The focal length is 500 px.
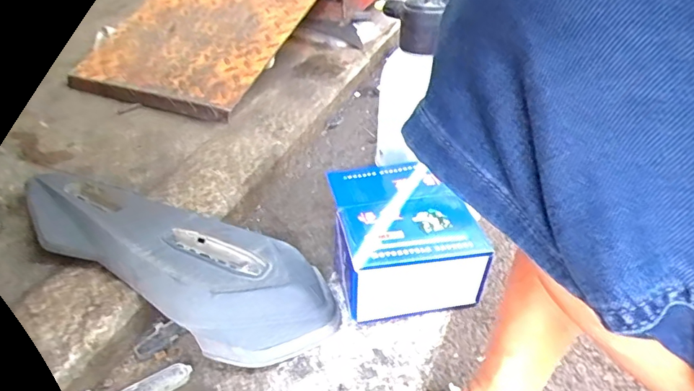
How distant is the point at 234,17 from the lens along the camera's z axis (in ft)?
3.229

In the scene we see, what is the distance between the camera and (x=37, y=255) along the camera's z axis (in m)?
0.582

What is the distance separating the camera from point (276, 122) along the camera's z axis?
85.1cm

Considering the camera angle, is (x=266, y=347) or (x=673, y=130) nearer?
(x=673, y=130)

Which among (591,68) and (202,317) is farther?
(202,317)

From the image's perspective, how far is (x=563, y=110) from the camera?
16.3 cm

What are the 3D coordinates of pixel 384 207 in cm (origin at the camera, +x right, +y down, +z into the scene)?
(4.3, 1.4, 58.1)

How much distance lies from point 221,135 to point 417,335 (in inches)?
17.85

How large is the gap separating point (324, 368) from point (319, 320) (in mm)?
51

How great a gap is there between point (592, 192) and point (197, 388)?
466mm

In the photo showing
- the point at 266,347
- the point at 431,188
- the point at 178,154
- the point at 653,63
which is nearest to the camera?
the point at 653,63

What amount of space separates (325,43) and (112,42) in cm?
44.8

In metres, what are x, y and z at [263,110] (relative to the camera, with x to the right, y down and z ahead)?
(-0.147, -0.151, 0.882)

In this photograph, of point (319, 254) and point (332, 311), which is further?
point (319, 254)

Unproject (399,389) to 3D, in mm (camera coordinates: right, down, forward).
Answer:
(53, 196, 506)

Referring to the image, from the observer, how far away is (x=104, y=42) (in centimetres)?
101.0

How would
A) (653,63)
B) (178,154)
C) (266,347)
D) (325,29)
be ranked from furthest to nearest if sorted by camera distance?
(325,29)
(178,154)
(266,347)
(653,63)

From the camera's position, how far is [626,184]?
0.523 feet

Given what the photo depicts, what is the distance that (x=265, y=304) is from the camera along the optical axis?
536 millimetres

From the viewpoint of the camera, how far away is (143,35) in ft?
3.277

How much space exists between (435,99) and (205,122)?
68.1cm

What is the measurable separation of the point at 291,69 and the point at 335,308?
0.620m

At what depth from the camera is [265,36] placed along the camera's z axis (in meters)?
0.953
